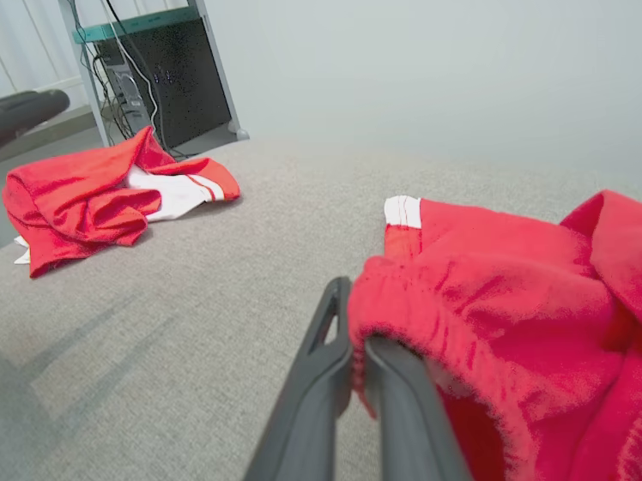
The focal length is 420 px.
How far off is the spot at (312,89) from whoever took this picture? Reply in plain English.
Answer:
Relative to the camera, the spot at (312,89) sits at a depth of 90.8 centimetres.
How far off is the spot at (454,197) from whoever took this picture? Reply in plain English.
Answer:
Relative to the camera, the spot at (454,197) sits at a depth of 35.6 centimetres.
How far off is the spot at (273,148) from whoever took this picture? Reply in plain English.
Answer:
Relative to the camera, the spot at (273,148) sits at a depth of 57.3 centimetres.
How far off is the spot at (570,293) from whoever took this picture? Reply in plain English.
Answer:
Relative to the camera, the spot at (570,293) sits at a depth of 16.6 centimetres.
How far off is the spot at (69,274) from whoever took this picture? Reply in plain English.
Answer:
Relative to the camera, the spot at (69,274) sits at a depth of 36.8 centimetres.
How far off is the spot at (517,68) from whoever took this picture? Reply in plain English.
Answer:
Relative to the camera, the spot at (517,68) sits at a depth of 62.9 centimetres.
